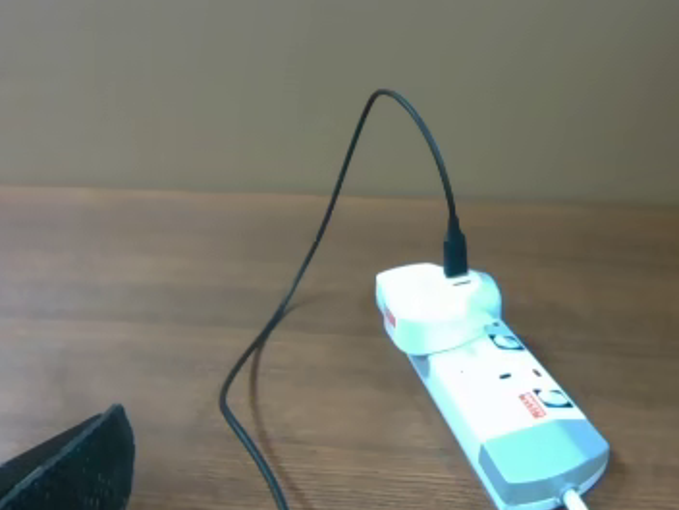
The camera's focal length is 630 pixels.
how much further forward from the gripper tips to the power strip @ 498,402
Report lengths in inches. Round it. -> 8
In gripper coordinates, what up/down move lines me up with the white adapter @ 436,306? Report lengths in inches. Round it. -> 5 down
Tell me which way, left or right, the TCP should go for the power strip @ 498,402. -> right
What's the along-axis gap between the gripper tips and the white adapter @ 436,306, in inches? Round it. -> 10
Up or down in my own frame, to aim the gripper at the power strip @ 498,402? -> down
